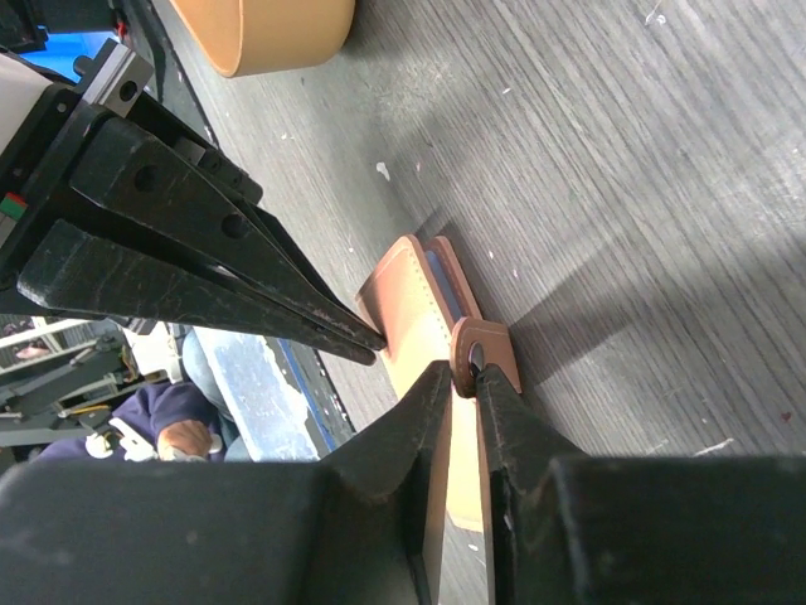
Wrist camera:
Q: Still short of the thin bluish strip near (443, 281) after the jaws advance 0.02m straight ahead?
A: Yep
Q: Tell me if the tool tip is pointed at the thin bluish strip near (443, 281) with no more than 0.03m of miss.
A: Yep
